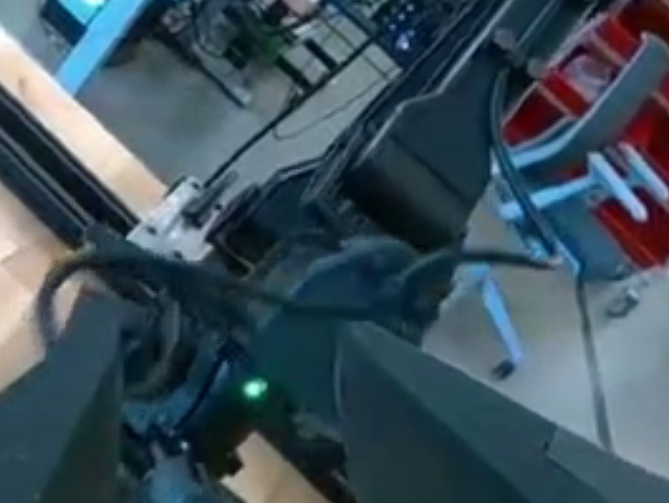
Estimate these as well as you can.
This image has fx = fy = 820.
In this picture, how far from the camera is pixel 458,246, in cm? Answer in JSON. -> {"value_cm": 43.4}
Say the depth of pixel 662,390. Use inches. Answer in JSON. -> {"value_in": 169.1}
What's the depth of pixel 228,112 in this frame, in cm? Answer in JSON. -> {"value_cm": 307.4}
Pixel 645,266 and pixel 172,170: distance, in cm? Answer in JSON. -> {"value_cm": 296.5}
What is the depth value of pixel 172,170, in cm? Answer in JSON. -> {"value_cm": 251.2}
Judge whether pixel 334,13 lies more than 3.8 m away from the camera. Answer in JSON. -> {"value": false}
